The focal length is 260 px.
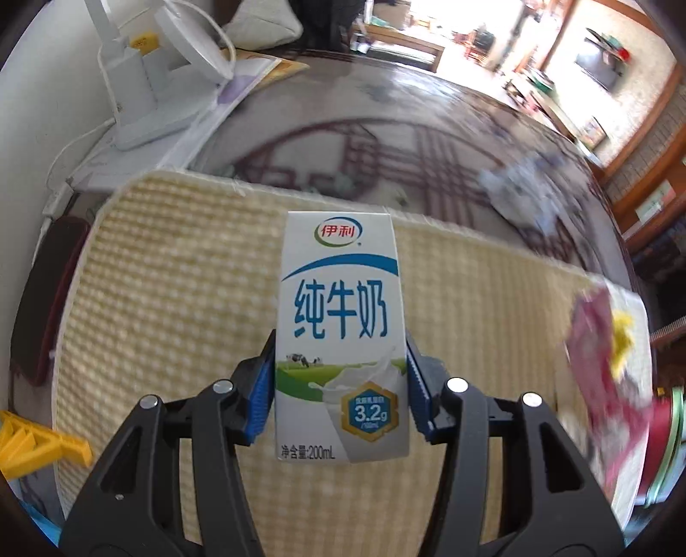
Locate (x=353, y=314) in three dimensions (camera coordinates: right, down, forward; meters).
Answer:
(0.005, 0.017, 0.098)

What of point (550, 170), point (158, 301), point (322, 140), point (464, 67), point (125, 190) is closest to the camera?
point (158, 301)

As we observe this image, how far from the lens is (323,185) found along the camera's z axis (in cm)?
22.2

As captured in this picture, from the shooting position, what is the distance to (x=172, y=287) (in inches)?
6.42

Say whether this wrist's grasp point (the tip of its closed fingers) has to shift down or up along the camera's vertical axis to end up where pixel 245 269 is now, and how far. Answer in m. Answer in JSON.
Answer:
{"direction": "up", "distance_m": 0.034}

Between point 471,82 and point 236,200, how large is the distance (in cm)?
354.6

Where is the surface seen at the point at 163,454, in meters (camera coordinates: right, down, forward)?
(-0.050, 0.053, 0.048)

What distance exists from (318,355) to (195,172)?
21.3 centimetres

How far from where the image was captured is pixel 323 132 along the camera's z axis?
0.258 meters

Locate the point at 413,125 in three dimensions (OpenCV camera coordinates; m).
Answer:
(0.091, -0.181, 0.290)

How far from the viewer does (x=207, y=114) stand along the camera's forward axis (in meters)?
0.240

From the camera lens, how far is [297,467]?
0.126 meters

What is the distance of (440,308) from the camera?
0.603ft

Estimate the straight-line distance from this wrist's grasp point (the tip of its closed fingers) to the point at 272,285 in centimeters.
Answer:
6.9

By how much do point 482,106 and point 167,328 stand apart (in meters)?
0.558

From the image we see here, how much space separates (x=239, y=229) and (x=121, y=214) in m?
0.125

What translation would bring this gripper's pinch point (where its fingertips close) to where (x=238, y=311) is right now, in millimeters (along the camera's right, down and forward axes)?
(-68, -7, 34)

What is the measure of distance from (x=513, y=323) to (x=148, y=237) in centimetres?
31.4

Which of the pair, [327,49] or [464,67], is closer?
[327,49]

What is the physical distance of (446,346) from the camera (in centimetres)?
17.2

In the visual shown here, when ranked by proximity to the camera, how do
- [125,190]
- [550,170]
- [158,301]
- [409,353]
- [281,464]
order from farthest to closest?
[550,170], [125,190], [158,301], [281,464], [409,353]

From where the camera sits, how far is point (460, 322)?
0.181 m

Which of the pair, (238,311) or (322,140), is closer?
(238,311)

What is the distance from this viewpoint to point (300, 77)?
32.0 cm

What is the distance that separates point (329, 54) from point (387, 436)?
56.8cm

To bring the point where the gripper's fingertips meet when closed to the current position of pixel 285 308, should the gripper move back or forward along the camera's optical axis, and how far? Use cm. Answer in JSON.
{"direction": "back", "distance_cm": 3.4}

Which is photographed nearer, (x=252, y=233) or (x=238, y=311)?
(x=238, y=311)
